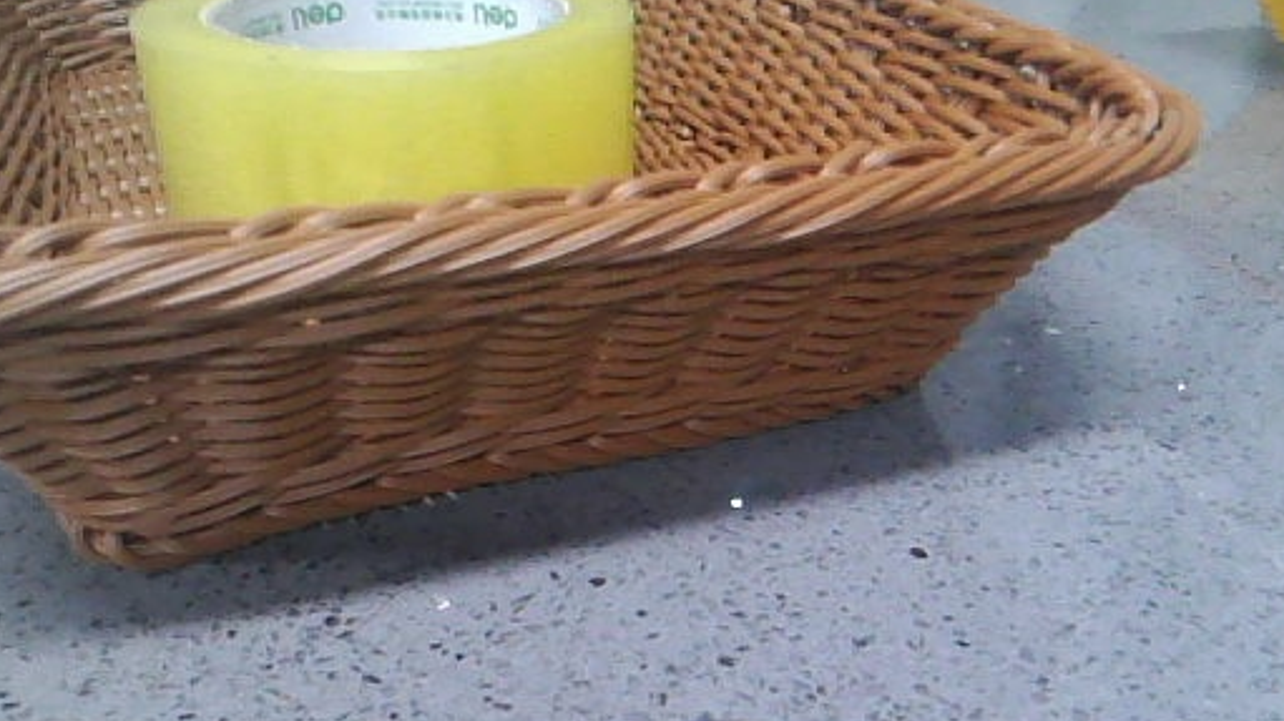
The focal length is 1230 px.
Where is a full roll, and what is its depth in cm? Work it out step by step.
Position in the image: (388, 81)
Edges: (144, 94), (634, 94)
Size in the image = 634 − 144 = 490 px
Physical size ≈ 10.1 cm
Distance from the camera = focal length × physical size / size in the image = 1230 × 10.1 / 490 = 25.4 cm
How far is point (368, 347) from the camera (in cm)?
18.5
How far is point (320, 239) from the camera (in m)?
0.165
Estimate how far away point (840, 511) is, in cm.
23.5
